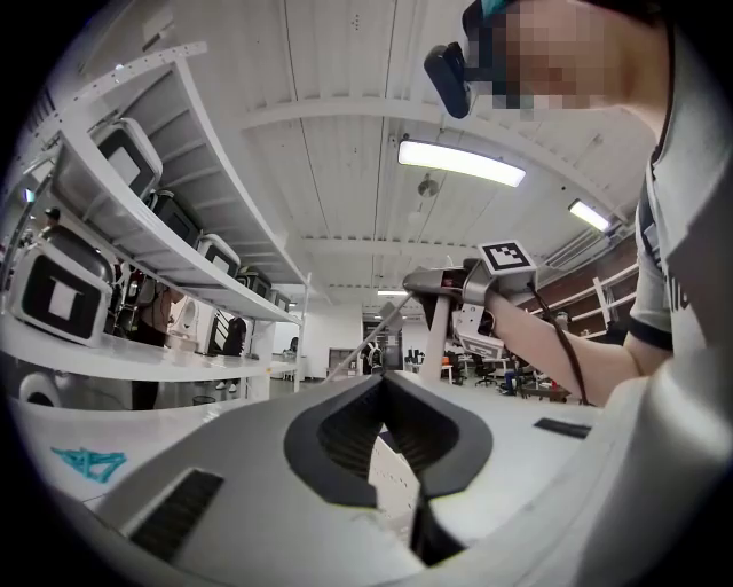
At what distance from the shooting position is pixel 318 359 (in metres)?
4.480

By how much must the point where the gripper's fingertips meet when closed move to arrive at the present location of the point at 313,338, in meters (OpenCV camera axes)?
(-1.732, 1.283, 4.530)

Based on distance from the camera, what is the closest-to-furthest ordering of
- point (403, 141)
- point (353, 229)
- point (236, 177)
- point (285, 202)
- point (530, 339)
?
1. point (530, 339)
2. point (236, 177)
3. point (403, 141)
4. point (285, 202)
5. point (353, 229)

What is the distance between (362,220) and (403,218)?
1.850 feet

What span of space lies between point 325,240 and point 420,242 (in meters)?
1.525

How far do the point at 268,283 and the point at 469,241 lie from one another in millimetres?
2831

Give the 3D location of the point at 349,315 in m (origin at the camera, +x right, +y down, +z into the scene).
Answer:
(-0.703, 0.703, 4.928)

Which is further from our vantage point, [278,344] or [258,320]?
[278,344]

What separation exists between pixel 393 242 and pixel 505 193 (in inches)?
67.15

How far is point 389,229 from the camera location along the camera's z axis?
243.5cm

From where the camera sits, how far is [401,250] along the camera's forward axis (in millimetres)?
2615

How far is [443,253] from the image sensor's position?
8.809ft

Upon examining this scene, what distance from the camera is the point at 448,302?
0.792 feet

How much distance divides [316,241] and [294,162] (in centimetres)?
132.3

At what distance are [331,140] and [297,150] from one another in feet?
1.159

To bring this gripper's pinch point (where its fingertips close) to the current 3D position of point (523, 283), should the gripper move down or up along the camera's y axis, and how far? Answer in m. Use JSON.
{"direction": "up", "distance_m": 0.064}

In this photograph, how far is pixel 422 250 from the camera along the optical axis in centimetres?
266.7

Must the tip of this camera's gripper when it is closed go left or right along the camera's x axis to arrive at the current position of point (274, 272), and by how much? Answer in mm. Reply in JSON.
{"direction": "left", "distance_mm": 961}

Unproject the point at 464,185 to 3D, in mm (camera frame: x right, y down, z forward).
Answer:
(1007, -1192, 1628)

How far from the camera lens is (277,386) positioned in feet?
11.367

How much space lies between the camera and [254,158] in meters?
1.199

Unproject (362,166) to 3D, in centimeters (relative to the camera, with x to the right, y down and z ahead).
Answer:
(-11.9, -126.0, 152.2)

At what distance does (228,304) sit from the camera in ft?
3.453

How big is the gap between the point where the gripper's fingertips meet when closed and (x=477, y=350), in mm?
147

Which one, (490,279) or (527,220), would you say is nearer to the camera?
(490,279)

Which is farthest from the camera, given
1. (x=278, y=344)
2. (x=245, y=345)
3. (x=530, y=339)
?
(x=278, y=344)

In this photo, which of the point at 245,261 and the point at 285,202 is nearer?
the point at 245,261
